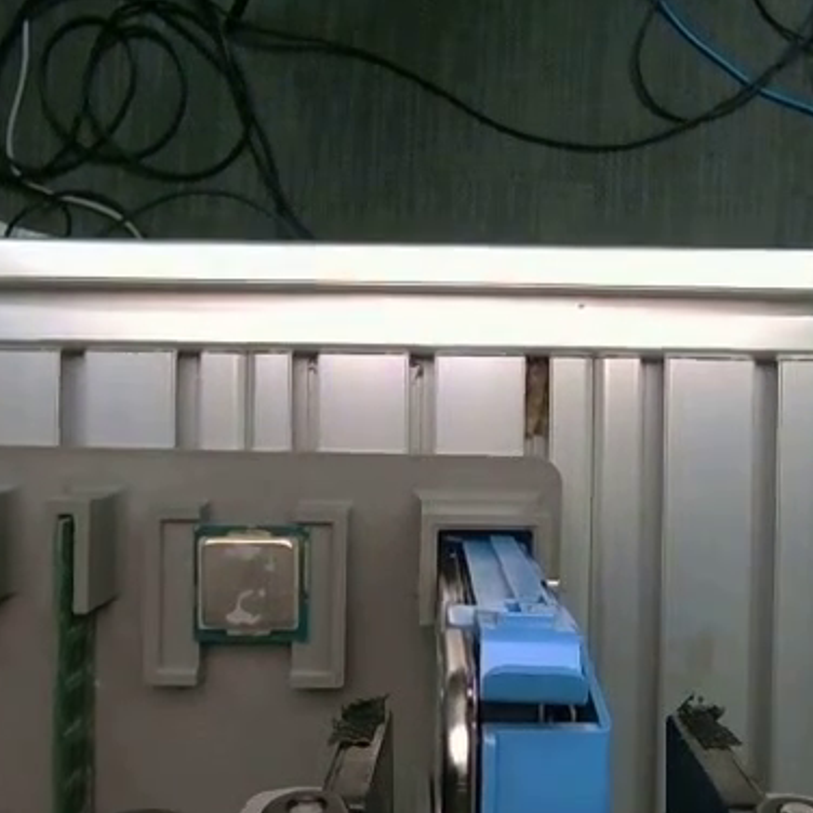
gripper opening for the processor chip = 3.5 centimeters
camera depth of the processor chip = 27.1 centimeters
